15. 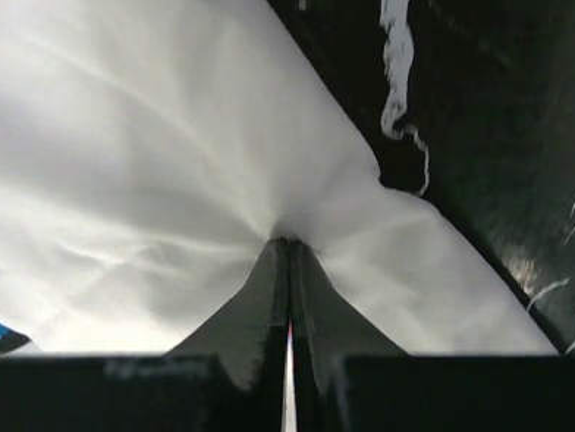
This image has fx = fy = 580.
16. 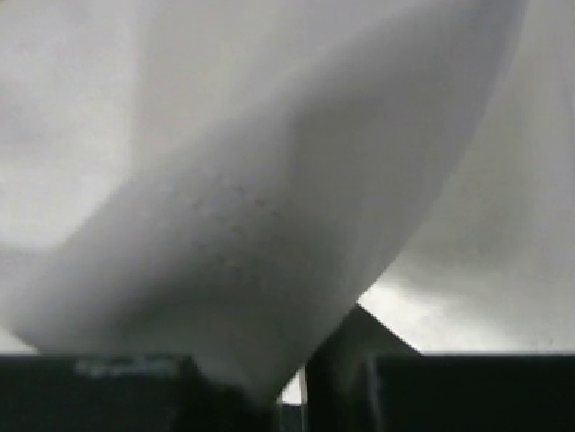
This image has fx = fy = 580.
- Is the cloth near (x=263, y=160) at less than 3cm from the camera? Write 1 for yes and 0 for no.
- 0
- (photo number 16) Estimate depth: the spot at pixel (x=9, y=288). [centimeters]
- 10.8cm
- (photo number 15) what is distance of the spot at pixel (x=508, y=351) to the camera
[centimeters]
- 16.5cm
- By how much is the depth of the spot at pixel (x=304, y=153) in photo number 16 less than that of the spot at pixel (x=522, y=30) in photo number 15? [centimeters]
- 3.6cm
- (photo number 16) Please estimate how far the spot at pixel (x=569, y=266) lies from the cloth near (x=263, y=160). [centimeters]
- 7.1cm
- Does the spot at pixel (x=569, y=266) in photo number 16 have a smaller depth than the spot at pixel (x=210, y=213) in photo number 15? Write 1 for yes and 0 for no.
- 1
